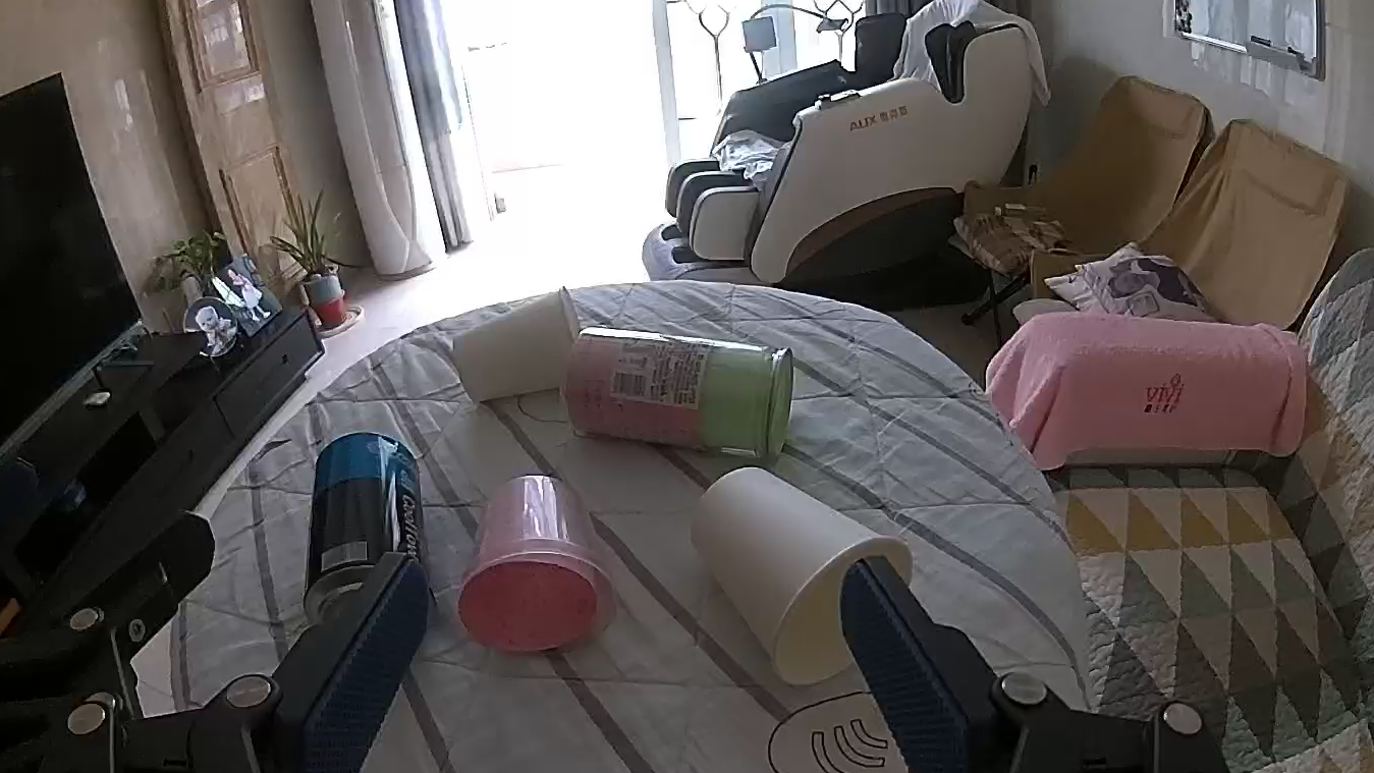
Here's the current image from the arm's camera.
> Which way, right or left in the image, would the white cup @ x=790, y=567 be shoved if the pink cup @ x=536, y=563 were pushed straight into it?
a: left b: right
b
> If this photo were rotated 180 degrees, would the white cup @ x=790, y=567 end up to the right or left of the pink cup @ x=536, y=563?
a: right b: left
b
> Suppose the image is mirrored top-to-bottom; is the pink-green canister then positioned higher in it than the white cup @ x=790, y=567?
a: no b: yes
a
